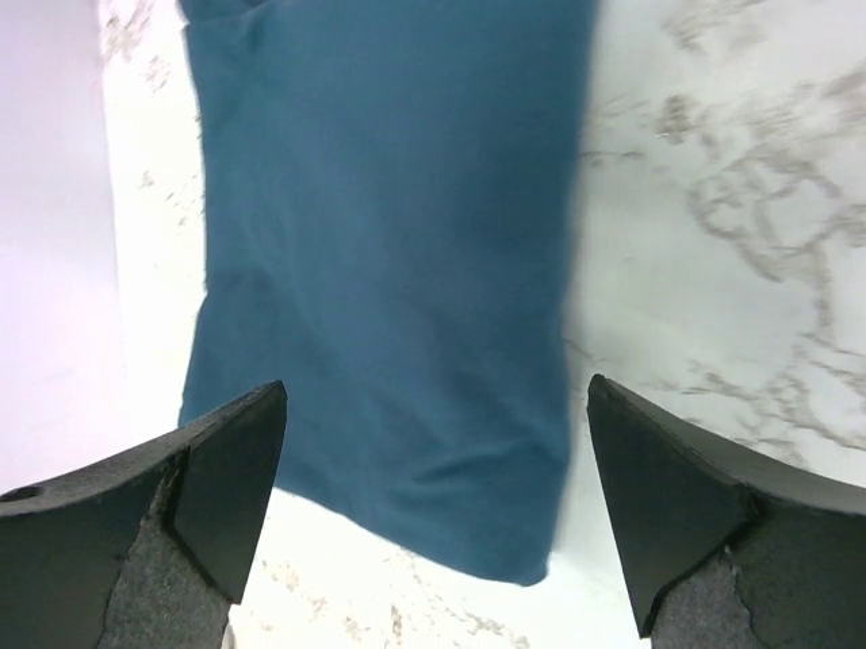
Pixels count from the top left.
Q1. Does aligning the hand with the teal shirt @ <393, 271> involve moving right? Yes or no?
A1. no

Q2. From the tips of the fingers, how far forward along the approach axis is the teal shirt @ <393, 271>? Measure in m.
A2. Approx. 0.065 meters.

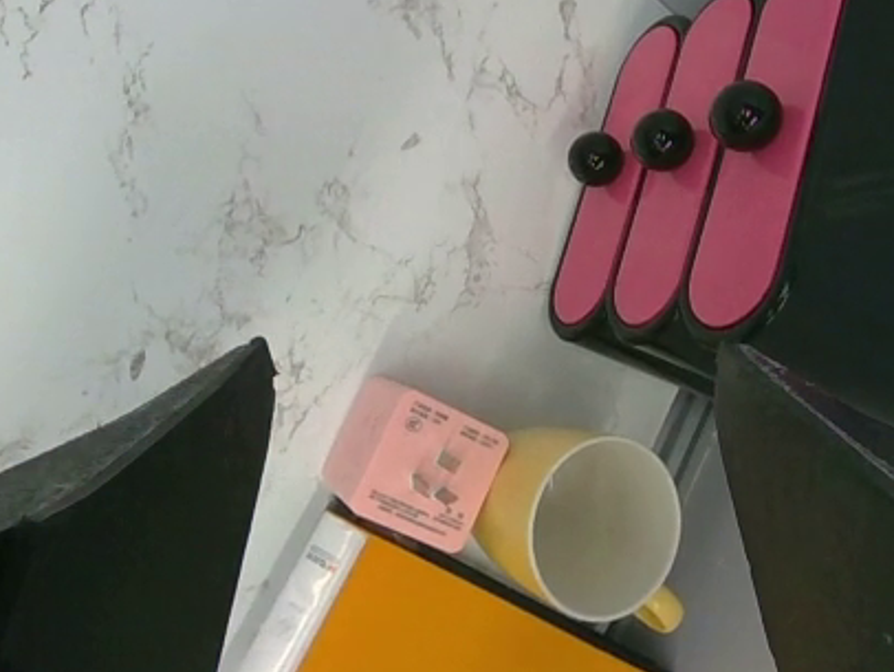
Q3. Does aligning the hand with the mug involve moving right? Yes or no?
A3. yes

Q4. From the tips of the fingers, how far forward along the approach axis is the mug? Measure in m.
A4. Approx. 0.089 meters.

